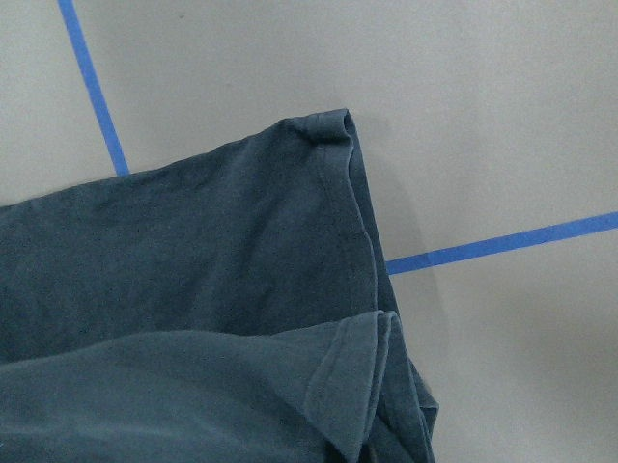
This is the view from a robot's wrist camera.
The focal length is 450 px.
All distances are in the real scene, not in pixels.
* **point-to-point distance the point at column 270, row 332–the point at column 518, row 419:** 17.2 cm
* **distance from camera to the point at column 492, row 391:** 29.2 cm
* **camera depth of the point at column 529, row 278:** 27.4 cm
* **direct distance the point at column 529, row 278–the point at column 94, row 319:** 29.6 cm
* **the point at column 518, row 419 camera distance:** 29.3 cm
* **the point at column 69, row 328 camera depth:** 32.6 cm
